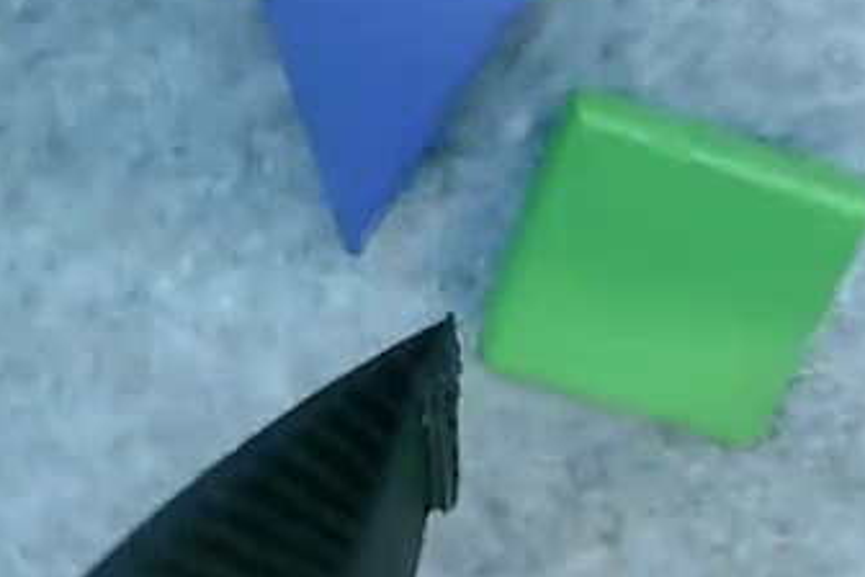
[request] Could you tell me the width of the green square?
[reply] 3.6cm or so.
